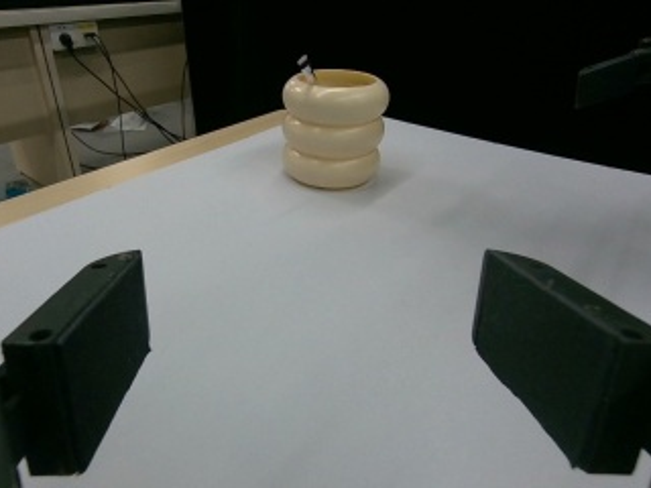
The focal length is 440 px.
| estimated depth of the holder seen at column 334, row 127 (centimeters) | 41.0 |
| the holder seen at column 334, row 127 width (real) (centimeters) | 9.6 |
